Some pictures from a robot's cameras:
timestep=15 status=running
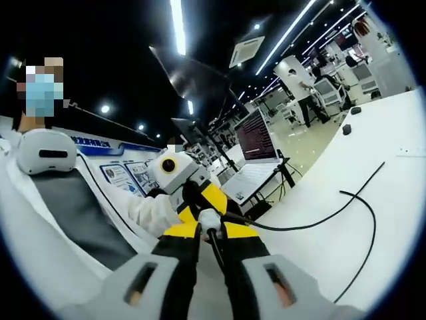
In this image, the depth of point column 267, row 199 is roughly 1.9 m.
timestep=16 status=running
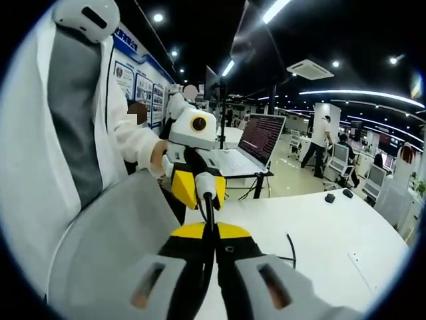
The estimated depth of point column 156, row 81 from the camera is 2.9 m.
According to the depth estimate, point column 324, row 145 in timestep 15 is 1.9 m from the camera.
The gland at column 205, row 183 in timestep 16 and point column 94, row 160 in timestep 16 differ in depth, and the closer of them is the gland at column 205, row 183 in timestep 16.
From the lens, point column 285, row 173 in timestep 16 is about 3.0 m away.
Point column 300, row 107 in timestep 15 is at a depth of 3.2 m.
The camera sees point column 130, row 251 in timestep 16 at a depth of 0.2 m.
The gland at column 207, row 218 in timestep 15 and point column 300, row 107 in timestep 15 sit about 4.2 m from each other.
